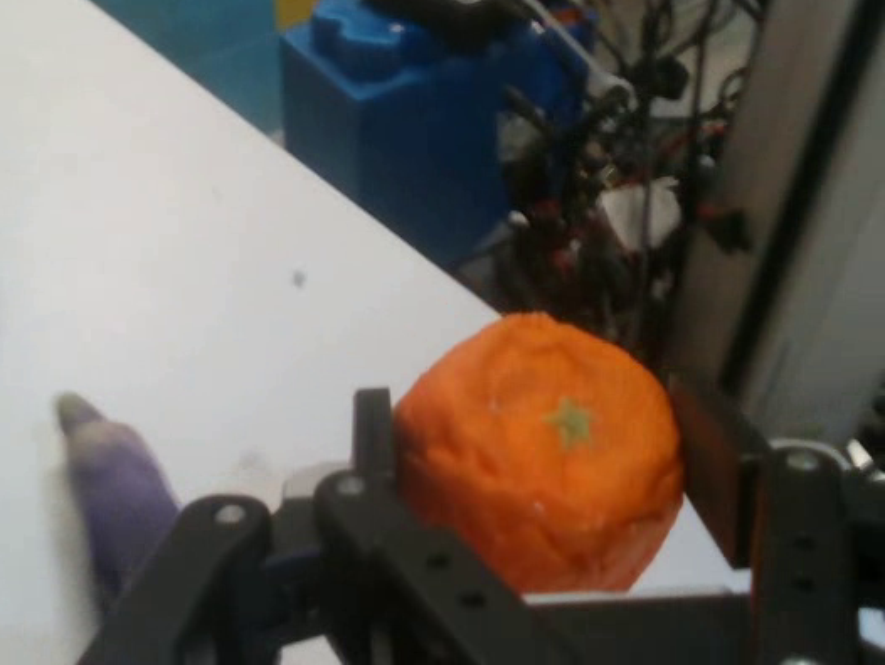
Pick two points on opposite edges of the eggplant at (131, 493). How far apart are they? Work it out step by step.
Actual size ≈ 2.5 cm
Opposite edges: (75, 507), (169, 485)
Size in pixels = √((169 − 75)² + (507 − 485)²) = 97 px
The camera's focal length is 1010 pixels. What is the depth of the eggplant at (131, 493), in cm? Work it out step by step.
Distance from the camera = focal length × actual size ÷ size in pixels = 1010 × 2.5 ÷ 97 = 26.0 cm
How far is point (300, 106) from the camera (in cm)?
105.4
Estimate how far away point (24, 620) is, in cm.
28.5
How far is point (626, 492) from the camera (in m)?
0.155
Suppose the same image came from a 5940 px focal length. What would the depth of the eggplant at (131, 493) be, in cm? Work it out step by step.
Distance from the camera = focal length × actual size ÷ size in pixels = 5940 × 2.5 ÷ 97 = 153.1 cm
